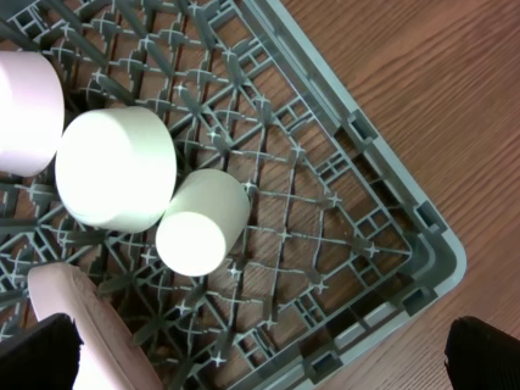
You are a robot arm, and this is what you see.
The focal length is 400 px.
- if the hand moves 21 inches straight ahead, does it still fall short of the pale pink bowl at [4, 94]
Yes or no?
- no
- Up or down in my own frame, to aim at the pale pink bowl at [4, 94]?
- It's up.
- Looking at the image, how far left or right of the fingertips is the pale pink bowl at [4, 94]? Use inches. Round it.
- For the pale pink bowl at [4, 94]: 8 inches to the left.
